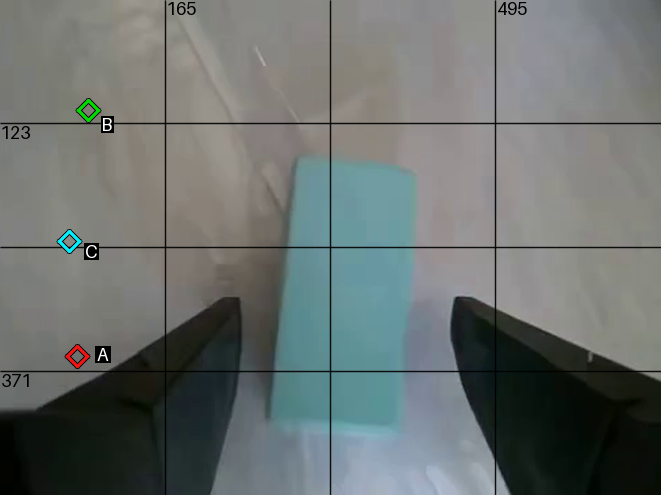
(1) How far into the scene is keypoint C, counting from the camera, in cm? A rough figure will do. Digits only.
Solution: 11
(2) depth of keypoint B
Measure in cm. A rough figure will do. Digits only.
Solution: 11
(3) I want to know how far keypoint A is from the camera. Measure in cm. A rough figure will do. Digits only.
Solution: 10
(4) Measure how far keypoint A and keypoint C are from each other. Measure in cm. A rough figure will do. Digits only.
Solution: 3
